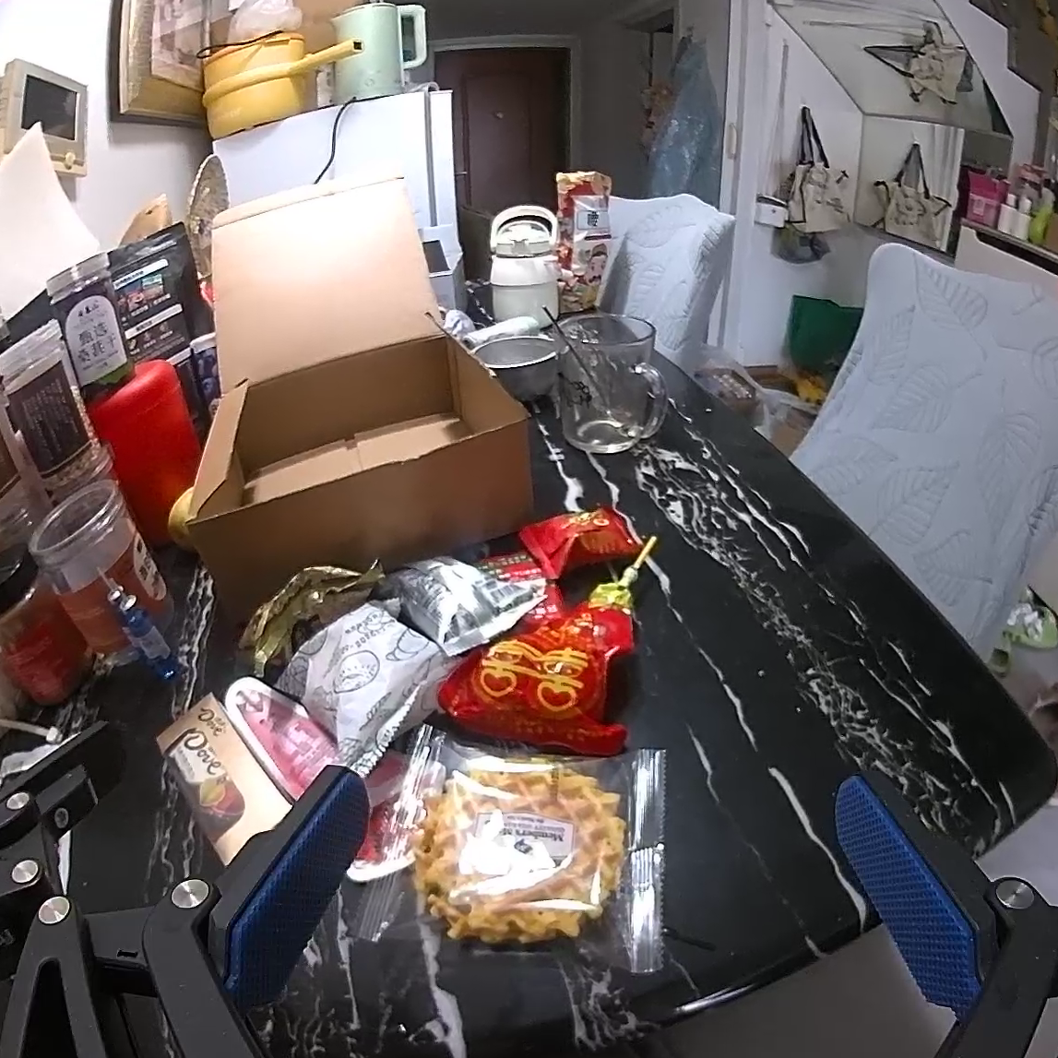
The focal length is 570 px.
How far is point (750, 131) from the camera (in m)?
1.485
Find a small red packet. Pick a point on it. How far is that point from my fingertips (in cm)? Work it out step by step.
Where the fingertips would meet: at (608, 759), depth ≈ 12.9 cm
Small red packet: at (565, 542), depth ≈ 36.4 cm
Forward = object depth - fingertip depth = 36.4 - 12.9 = 23.5 cm
Right of the fingertips ≈ -2.6 cm
Down from the fingertips ≈ -7.5 cm
Distance = √(forward² + right² + down²) = √(23.5² + (-2.6)² + (-7.5)²) = 24.8 cm
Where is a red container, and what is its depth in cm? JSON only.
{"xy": [145, 422], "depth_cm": 33.3}
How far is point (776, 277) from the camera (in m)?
1.977
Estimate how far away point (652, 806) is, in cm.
23.9
